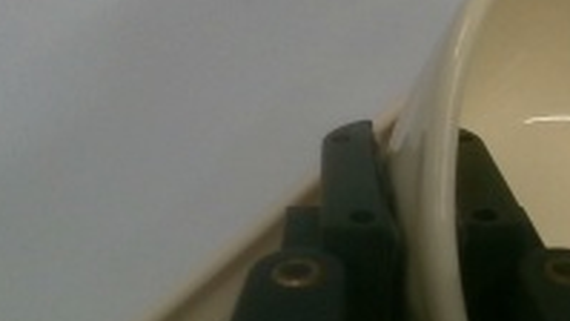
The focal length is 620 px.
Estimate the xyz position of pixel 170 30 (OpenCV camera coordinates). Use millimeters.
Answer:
(-24, -28, 132)

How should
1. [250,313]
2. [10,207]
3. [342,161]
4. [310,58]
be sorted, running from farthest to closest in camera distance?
1. [310,58]
2. [10,207]
3. [342,161]
4. [250,313]

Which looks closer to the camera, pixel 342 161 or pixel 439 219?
pixel 439 219

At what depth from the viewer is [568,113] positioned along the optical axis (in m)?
0.128

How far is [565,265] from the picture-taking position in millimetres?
64

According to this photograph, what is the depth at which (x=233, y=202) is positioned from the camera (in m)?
0.125

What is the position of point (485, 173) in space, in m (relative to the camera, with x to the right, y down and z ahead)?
(0.026, 0.002, 0.078)

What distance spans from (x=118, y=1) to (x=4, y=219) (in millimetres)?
49

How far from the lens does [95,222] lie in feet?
0.381

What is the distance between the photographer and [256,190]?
0.417 ft

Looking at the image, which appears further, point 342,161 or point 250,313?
point 342,161

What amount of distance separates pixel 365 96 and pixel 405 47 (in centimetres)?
1.9

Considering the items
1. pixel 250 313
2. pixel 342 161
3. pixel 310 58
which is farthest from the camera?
pixel 310 58

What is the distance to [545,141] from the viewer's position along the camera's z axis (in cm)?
13.0

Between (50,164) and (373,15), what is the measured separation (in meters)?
0.081

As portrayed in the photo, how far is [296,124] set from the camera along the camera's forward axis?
13.4 cm

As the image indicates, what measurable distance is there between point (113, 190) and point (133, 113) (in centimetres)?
1.6

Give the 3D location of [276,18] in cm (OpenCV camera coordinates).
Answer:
(-0.2, -3.2, 14.1)

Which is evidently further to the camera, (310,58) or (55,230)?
(310,58)

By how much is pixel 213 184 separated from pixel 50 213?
0.098 ft

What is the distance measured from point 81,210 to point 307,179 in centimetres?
4.4

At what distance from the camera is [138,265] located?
11.6cm

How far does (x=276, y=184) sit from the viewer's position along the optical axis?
128 mm
